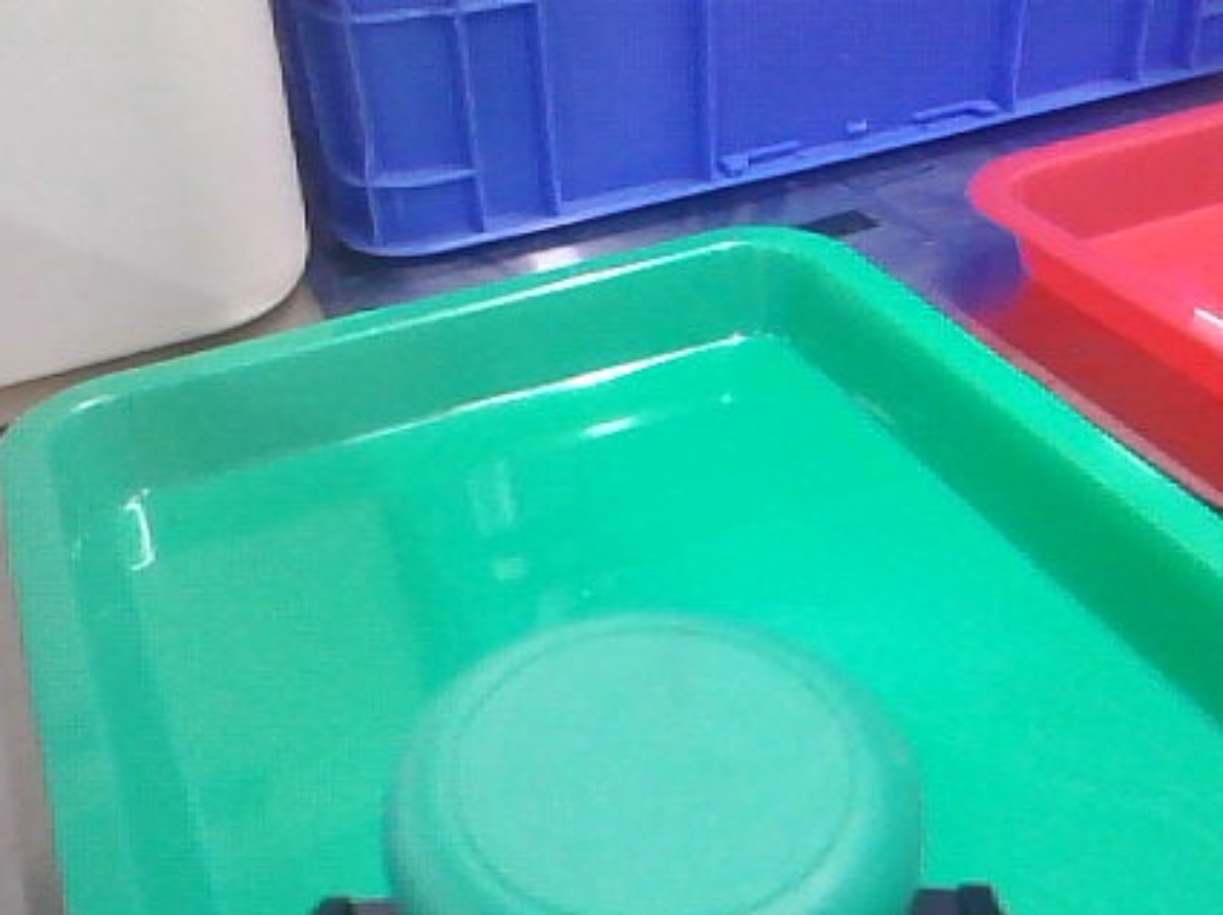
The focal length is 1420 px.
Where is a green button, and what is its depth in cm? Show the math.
Position in the image: (654, 821)
Edge pixels: (387, 831), (919, 831)
Size in the image = 919 − 387 = 532 px
Actual size ≈ 3.4 cm
Distance from the camera = focal length × actual size ÷ size in the image = 1420 × 3.4 ÷ 532 = 9.1 cm
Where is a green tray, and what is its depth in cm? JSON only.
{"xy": [1120, 562], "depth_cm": 34.0}
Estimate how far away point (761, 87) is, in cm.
54.4
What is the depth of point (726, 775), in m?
0.093
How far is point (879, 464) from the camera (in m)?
0.406
